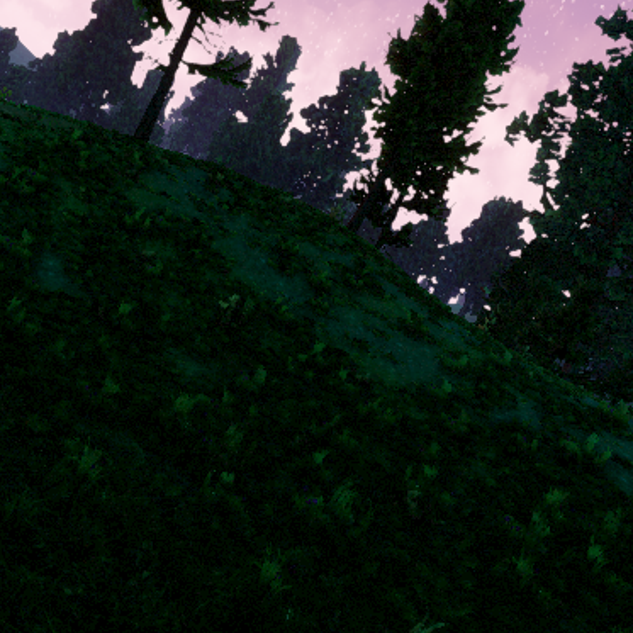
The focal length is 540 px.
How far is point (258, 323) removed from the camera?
10762 mm

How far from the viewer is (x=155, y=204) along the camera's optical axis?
12.6 metres

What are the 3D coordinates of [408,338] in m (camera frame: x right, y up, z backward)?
(2.01, -0.48, -13.09)

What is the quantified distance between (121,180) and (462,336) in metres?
9.75

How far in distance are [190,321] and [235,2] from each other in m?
13.1

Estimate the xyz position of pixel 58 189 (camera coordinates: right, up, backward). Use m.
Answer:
(-5.62, 2.76, -10.94)

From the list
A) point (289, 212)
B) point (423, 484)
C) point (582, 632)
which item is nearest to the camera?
point (582, 632)

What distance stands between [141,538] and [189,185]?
40.0 feet

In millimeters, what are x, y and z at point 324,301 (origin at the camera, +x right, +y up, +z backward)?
(102, 385, -12934)

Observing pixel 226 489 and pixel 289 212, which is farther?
pixel 289 212

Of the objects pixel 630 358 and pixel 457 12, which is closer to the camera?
pixel 457 12

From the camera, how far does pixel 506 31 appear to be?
2130 centimetres

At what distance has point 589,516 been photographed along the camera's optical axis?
7474 mm

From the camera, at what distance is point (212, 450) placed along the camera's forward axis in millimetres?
4769

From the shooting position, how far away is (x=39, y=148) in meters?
11.9

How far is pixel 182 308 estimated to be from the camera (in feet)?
32.6

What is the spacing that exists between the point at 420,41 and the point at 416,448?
61.3ft

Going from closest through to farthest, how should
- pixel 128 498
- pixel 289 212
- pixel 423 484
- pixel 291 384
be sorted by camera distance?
pixel 128 498
pixel 423 484
pixel 291 384
pixel 289 212

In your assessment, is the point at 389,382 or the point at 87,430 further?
the point at 389,382

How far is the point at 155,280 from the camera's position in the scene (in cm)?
1024

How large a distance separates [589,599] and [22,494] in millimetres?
5175

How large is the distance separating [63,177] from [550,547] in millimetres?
11164

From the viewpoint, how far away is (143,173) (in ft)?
44.0
